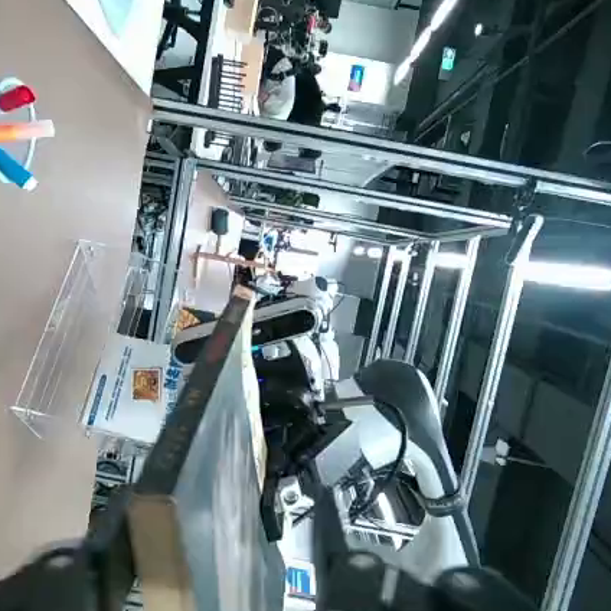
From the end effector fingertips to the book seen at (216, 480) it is 0.9 centimeters.
